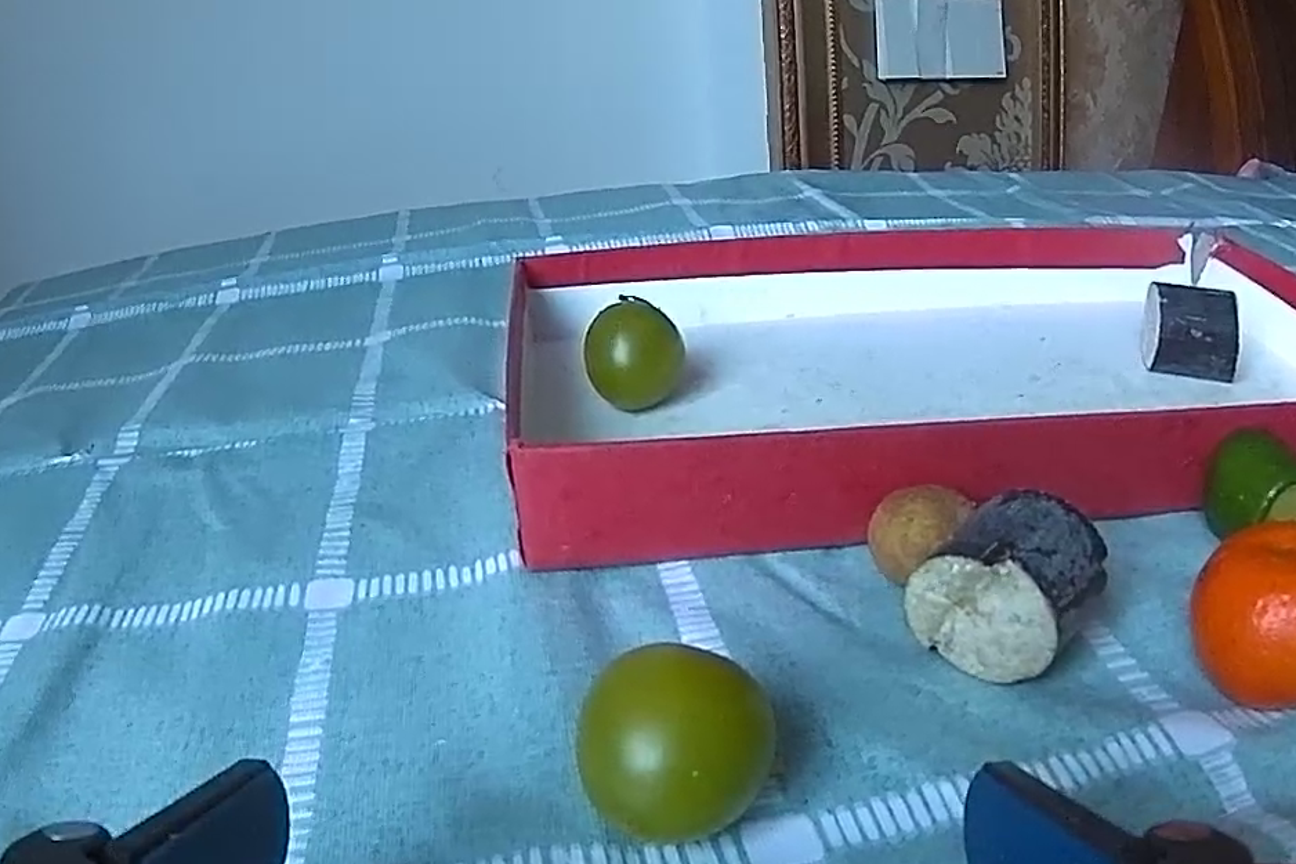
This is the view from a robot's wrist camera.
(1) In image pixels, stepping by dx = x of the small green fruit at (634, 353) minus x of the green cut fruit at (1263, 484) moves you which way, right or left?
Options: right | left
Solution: left
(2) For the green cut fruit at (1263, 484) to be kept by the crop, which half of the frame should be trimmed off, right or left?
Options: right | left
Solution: left
